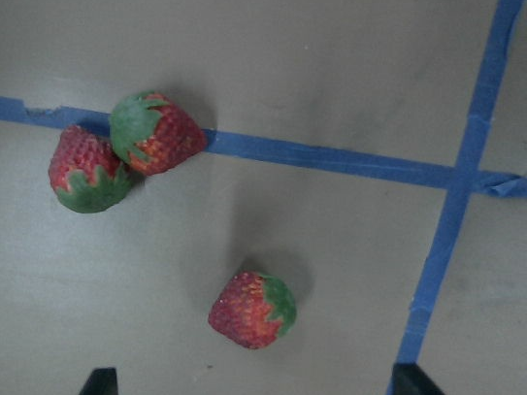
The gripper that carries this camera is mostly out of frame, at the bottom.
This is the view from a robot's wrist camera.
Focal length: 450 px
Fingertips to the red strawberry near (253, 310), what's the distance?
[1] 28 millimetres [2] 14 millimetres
1
